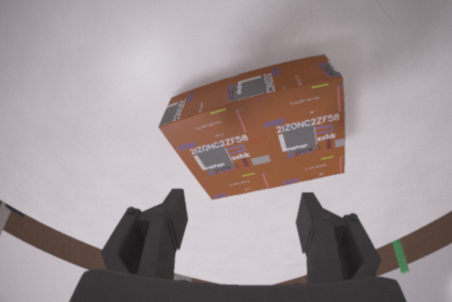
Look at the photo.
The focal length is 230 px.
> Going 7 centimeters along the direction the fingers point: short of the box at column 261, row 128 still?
no
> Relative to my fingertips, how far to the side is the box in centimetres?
right by 1.2
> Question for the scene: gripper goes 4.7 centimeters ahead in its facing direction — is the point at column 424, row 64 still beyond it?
yes
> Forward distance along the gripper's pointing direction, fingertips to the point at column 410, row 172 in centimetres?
12.3
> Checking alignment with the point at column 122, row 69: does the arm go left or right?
left
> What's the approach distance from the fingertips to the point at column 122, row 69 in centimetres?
7.6
